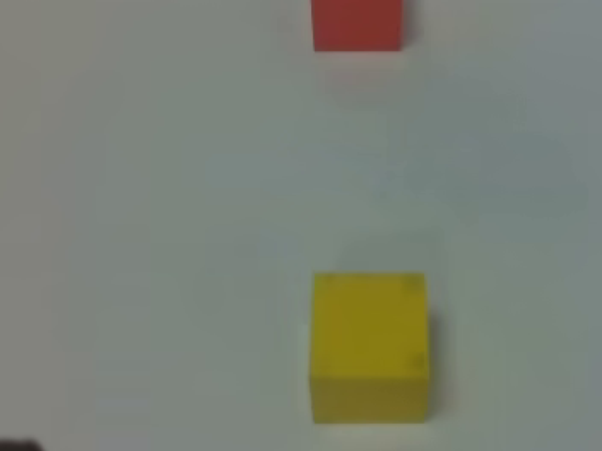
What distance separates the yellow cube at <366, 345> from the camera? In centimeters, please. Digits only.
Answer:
34.6
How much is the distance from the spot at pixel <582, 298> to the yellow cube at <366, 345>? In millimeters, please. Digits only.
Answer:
100
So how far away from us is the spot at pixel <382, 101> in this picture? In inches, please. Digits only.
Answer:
18.0
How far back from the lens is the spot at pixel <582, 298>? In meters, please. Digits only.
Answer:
0.396
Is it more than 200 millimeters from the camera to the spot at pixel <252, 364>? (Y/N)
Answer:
Y.
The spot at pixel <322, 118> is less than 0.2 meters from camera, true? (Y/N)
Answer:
N.
